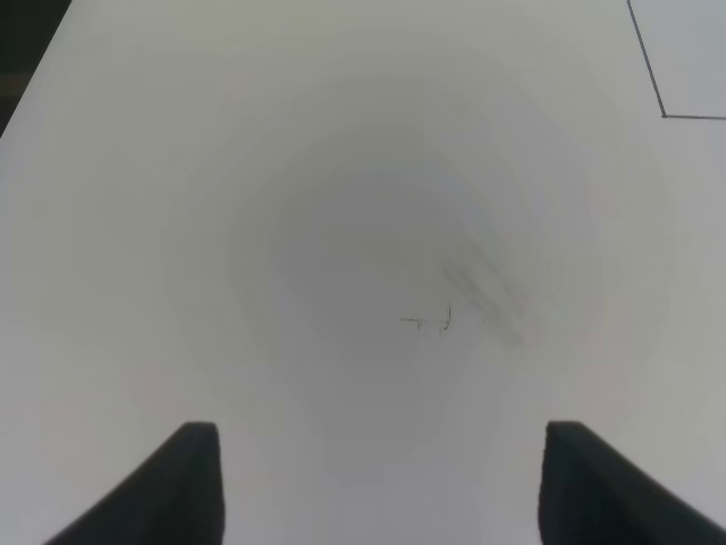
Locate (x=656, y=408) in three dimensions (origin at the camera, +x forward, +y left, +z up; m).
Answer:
(0.366, -0.155, -0.073)

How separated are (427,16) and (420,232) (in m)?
0.213

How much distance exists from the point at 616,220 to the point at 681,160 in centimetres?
7.1

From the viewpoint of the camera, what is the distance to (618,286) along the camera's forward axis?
407 millimetres

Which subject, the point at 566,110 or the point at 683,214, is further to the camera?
the point at 566,110

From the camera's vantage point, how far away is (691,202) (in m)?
0.440

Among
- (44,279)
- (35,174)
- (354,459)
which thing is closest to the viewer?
(354,459)

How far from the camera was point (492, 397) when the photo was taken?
370 mm

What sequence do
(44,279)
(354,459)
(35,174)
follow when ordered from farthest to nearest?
1. (35,174)
2. (44,279)
3. (354,459)

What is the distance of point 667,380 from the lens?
37.4 centimetres

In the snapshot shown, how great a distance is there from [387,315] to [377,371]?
0.119 ft

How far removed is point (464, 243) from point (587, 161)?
10.8 centimetres

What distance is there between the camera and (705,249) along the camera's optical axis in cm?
42.0

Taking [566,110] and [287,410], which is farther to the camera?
[566,110]

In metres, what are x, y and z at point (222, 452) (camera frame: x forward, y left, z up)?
(0.355, 0.071, -0.094)

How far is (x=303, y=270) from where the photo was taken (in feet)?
1.373

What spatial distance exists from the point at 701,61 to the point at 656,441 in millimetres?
303

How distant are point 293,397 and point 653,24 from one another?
0.402 meters

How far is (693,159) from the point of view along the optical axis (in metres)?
0.460

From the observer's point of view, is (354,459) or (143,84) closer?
(354,459)

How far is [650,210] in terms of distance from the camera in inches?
17.22

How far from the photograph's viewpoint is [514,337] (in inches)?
15.37

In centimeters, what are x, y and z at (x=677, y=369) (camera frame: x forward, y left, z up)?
(37.8, -17.1, -5.5)
